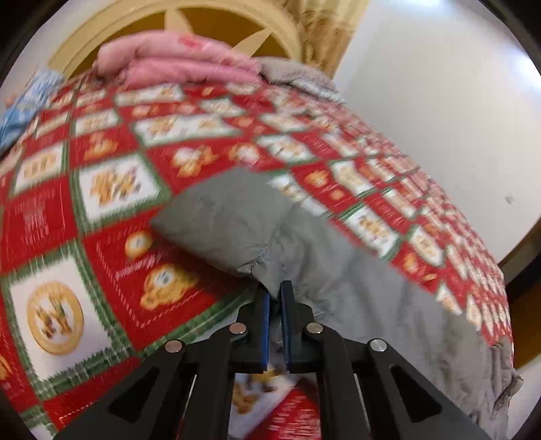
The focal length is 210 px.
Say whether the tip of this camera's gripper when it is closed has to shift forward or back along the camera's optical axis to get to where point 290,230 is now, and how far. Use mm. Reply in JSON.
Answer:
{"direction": "forward", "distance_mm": 37}

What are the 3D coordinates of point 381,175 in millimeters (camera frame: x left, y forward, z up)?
(-252, 430, 133)

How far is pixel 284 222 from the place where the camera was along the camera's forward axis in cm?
16.8

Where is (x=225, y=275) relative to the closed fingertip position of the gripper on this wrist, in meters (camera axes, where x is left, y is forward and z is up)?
(0.035, 0.016, 0.004)

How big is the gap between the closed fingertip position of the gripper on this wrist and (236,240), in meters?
0.038

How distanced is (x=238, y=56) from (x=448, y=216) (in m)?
0.845

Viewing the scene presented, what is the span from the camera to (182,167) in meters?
0.201

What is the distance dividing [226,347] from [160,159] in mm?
210

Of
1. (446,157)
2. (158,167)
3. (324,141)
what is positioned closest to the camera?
(158,167)

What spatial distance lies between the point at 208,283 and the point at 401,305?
181 mm

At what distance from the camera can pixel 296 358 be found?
67mm

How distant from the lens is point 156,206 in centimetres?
15.9

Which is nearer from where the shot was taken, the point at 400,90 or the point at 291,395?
the point at 291,395

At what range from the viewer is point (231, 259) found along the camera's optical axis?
12.8 centimetres

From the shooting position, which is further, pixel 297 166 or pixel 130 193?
pixel 297 166

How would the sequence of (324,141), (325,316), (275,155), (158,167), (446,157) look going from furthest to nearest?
(446,157)
(324,141)
(275,155)
(158,167)
(325,316)

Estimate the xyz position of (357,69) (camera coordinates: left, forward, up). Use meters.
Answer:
(-0.846, 1.509, 1.650)

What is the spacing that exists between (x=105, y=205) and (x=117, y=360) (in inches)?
4.96

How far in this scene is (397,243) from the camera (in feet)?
0.869

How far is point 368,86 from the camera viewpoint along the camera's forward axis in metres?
1.527

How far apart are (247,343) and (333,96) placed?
1.335m

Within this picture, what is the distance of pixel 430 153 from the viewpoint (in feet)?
4.580

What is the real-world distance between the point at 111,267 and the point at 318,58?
169.5 centimetres

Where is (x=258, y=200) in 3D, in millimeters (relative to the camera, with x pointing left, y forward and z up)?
(13, 169, 26)

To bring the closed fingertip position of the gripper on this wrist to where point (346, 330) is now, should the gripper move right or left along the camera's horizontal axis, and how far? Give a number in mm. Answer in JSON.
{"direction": "right", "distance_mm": 56}

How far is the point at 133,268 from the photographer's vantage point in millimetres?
120

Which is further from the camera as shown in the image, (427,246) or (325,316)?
(427,246)
